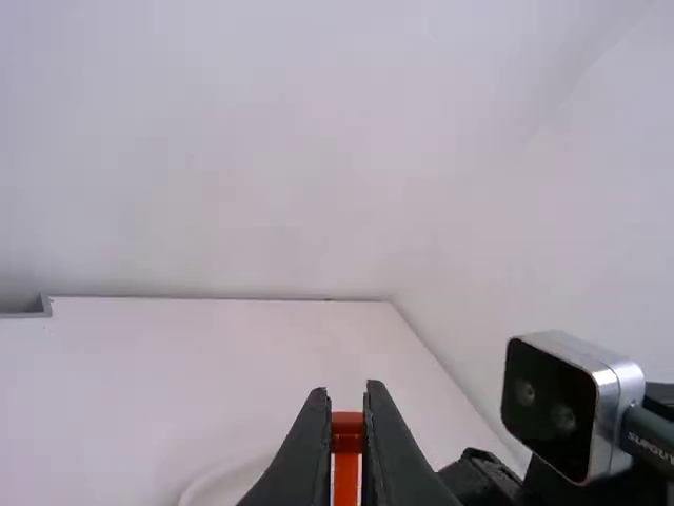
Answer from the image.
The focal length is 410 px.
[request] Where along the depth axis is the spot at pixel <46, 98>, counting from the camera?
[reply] 35.1 cm
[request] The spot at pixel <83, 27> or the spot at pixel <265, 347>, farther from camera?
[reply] the spot at pixel <265, 347>
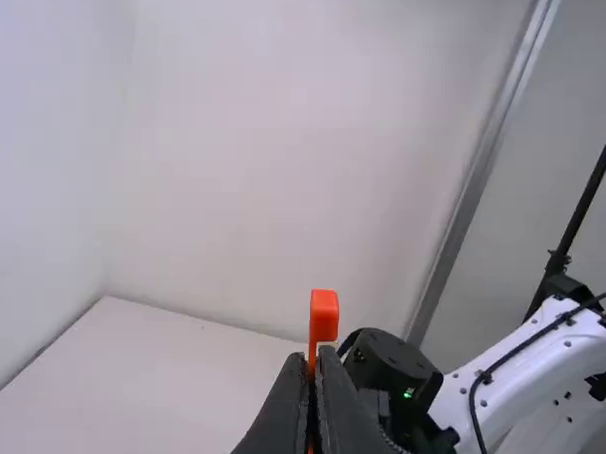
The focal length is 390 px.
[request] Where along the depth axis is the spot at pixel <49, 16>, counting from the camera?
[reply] 57.6 cm
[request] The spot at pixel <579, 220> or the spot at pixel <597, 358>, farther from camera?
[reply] the spot at pixel <579, 220>
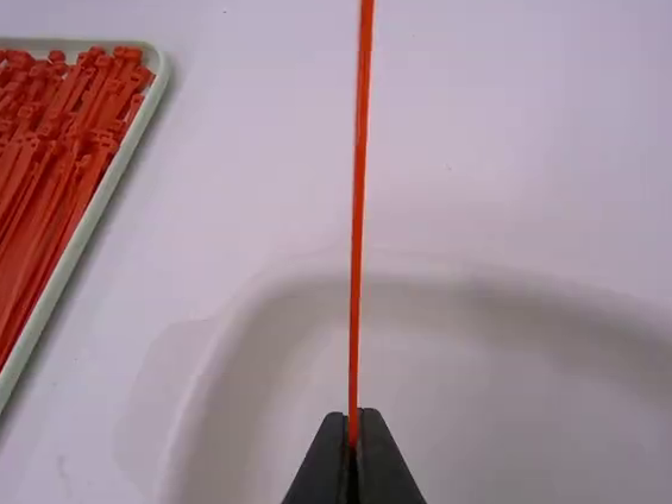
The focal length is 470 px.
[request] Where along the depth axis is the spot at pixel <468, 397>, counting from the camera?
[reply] 17.8 cm
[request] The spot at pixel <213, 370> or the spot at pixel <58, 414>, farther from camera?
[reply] the spot at pixel <58, 414>
